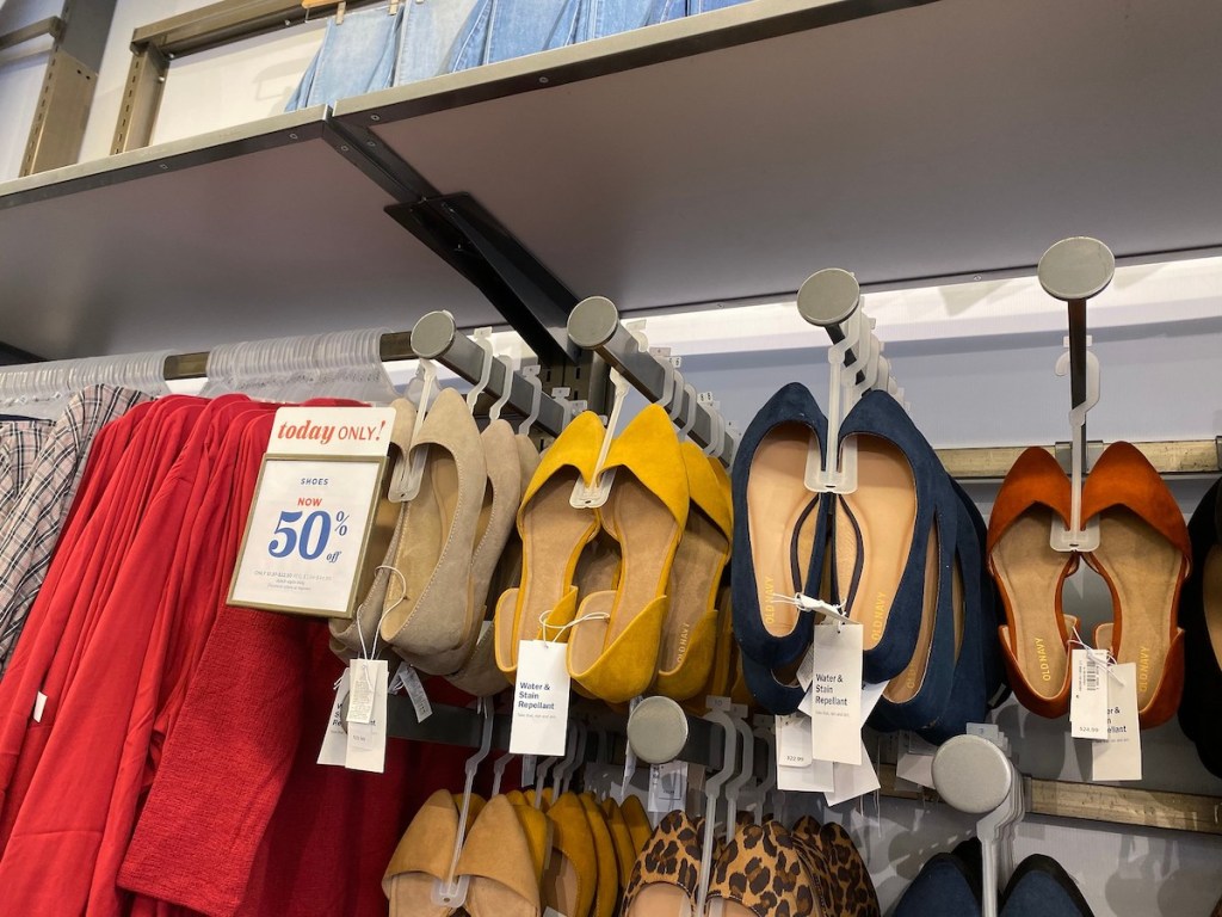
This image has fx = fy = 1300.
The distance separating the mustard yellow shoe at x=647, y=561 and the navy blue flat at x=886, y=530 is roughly 7.8 in.
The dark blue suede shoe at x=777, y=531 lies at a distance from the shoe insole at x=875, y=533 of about 3.0 in.
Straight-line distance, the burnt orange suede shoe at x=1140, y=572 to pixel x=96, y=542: 37.8 in.
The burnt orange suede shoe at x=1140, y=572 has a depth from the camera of 41.1 in.
